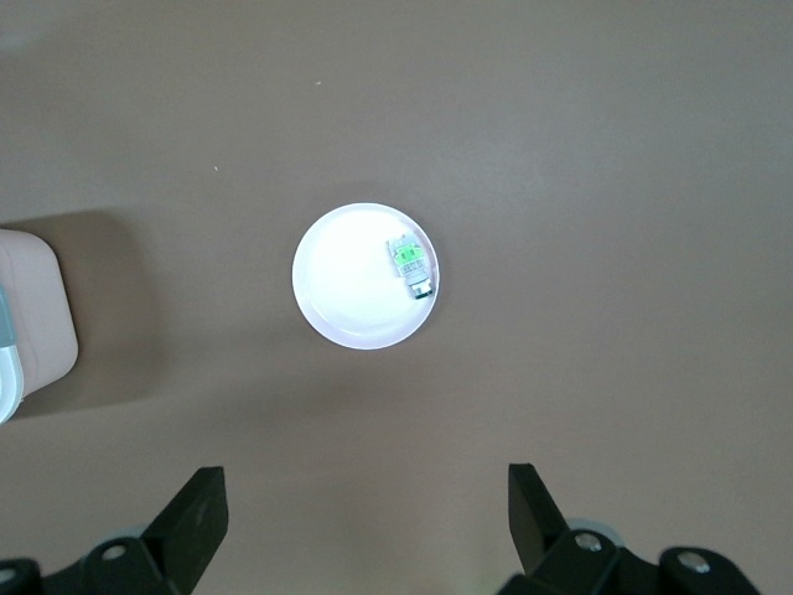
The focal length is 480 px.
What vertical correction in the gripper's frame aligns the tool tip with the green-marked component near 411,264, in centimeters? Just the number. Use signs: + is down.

-5.3

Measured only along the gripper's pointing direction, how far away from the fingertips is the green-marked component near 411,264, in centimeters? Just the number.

43.1

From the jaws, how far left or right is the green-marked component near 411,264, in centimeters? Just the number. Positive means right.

3.1

